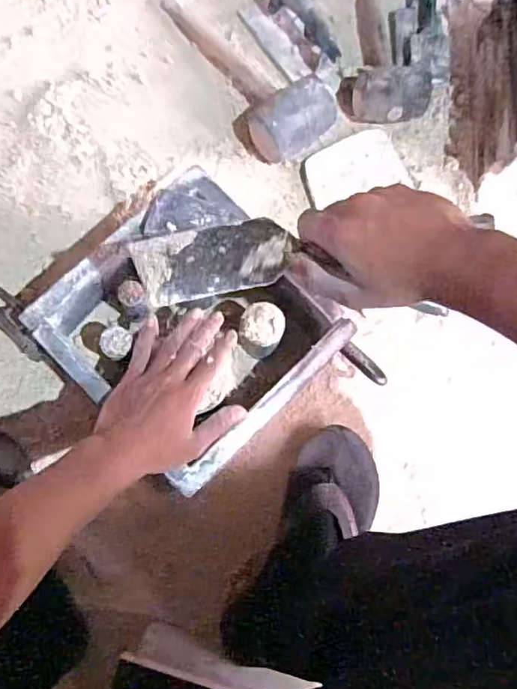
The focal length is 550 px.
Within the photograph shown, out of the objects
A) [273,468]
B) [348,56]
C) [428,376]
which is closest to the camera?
[273,468]

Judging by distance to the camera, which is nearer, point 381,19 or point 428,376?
point 428,376

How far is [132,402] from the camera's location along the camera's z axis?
18.69 inches

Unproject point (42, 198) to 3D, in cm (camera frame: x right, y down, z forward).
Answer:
(-26.5, -17.6, 67.8)

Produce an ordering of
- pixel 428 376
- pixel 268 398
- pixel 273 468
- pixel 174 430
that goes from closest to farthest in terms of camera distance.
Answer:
pixel 174 430 → pixel 268 398 → pixel 273 468 → pixel 428 376

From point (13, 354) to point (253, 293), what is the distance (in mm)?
285

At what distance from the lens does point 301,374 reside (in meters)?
0.54

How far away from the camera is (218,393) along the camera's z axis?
523 mm

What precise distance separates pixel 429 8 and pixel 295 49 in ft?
0.63

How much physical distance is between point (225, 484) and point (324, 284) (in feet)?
1.06

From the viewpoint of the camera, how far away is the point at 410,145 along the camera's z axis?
0.76 metres

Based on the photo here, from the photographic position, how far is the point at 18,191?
678 mm

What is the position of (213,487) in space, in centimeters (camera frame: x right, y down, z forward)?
(-5.4, 17.1, 63.9)

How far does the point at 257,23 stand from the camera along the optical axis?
778mm

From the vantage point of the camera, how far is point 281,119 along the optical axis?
0.66 m

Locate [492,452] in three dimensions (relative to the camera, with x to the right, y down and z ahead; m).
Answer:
(0.290, 0.137, 0.691)

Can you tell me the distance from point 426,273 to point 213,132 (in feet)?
1.46

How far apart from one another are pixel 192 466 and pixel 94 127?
0.46m

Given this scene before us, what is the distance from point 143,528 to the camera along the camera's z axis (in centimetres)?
61.2

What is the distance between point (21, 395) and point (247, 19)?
0.58 meters

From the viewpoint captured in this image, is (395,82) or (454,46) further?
(454,46)

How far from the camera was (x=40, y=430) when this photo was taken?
61.4 centimetres
